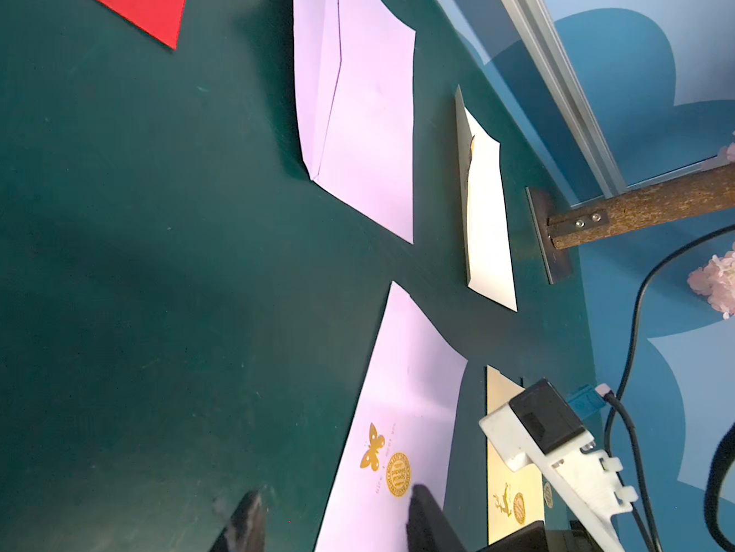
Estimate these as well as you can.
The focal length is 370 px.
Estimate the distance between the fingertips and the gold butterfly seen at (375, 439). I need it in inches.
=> approx 5.6 inches
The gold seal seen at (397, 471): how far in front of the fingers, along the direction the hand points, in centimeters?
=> 9.9 centimeters from the fingertips.
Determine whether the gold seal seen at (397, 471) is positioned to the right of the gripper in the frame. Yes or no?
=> Yes
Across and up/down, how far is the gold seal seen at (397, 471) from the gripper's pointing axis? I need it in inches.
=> Shift 1.5 inches right and 4.7 inches down.
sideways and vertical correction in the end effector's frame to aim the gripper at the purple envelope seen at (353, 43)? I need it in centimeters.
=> It's 1.3 centimeters right and 11.3 centimeters up.
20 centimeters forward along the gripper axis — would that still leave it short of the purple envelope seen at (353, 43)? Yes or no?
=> Yes
